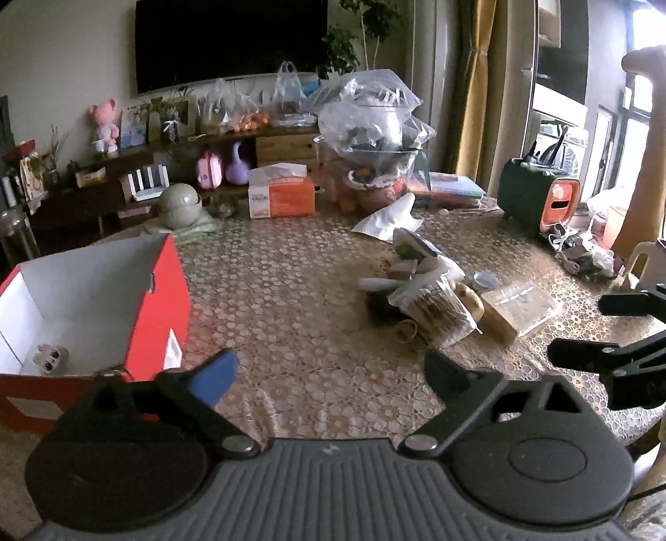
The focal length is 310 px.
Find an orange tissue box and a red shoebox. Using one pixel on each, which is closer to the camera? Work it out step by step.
Orange tissue box: pixel (281, 190), depth ≈ 58.4 cm
Red shoebox: pixel (114, 303), depth ≈ 35.8 cm
Compare the depths: 35.8 < 58.4
Closer: red shoebox
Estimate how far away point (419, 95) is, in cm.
156.0
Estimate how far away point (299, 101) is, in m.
1.63
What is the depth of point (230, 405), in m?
0.27
